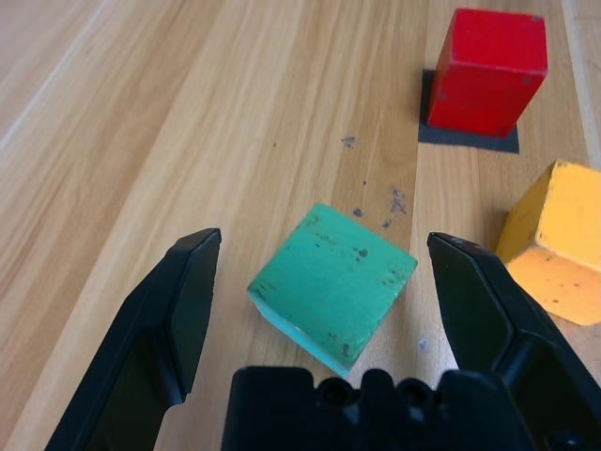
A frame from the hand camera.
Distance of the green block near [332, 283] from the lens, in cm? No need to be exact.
12 centimeters.
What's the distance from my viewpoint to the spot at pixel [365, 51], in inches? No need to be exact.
9 inches.
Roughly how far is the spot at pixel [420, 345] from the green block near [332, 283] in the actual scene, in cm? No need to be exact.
5 centimeters.
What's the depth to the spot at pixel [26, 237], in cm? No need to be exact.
18 centimeters.
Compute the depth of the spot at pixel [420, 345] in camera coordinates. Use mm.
144 millimeters.
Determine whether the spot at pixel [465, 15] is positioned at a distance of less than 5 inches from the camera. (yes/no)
No.
